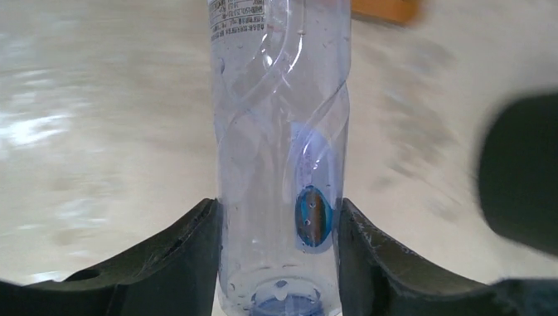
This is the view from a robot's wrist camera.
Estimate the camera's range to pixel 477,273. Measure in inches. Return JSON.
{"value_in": 16.2}
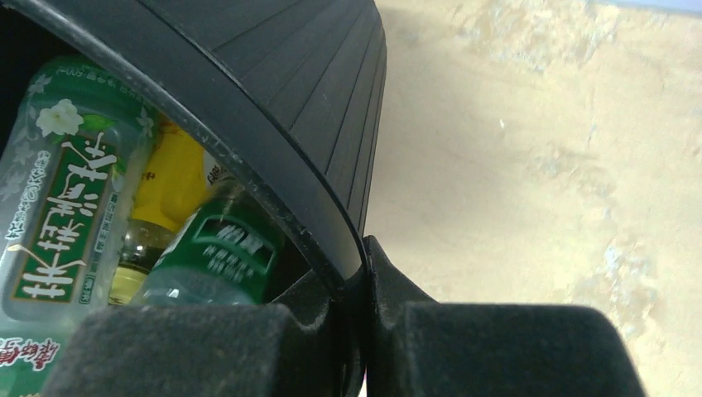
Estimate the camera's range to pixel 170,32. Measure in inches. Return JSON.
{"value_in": 2.6}
